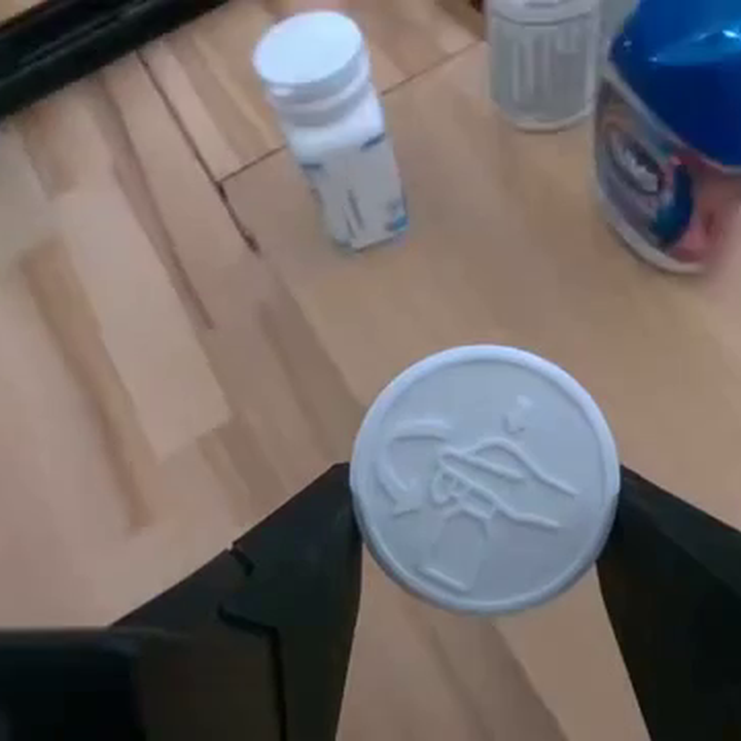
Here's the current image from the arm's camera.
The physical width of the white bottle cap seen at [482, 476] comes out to 3.8 centimetres.
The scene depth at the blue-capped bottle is 19.6 centimetres.
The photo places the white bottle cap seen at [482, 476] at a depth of 9.5 centimetres.
